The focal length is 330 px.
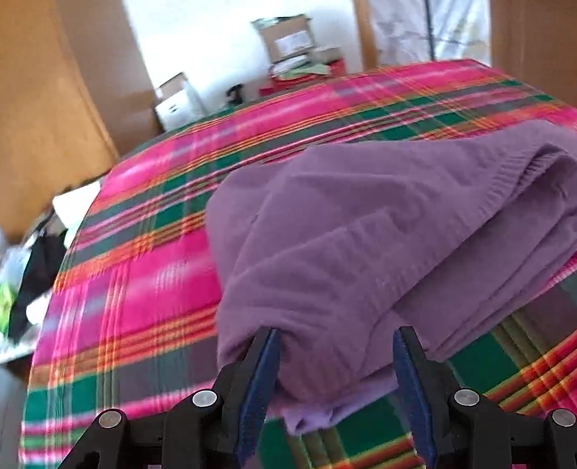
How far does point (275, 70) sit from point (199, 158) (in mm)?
925

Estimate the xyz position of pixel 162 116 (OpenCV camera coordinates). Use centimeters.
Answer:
(-57.1, -51.6, 133.1)

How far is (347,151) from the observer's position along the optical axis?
23.4 centimetres

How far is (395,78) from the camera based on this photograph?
20.58 inches

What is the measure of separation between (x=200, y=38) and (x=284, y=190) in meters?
1.38

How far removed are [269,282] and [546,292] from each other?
18.7 cm

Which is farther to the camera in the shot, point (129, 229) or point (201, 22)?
point (201, 22)

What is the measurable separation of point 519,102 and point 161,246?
512 millimetres

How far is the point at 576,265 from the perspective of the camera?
17.9 centimetres

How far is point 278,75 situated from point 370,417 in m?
1.26

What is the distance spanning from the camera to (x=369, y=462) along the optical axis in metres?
0.14

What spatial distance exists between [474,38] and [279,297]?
2047 millimetres

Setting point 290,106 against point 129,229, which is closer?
point 129,229

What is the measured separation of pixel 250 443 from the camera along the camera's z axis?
0.07 meters

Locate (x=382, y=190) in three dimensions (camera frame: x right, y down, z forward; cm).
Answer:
(5.7, -2.8, 19.8)

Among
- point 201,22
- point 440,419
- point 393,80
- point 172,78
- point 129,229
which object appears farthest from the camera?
point 172,78

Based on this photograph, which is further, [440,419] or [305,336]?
[305,336]

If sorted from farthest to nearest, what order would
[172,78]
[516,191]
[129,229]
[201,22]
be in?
[172,78]
[201,22]
[129,229]
[516,191]

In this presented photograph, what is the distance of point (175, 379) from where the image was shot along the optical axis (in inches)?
8.43

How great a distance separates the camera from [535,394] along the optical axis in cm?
13.4

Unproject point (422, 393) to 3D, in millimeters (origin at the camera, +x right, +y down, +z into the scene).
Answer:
(34, 42, 75)

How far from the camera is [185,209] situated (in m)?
0.37

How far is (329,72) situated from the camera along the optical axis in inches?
43.75
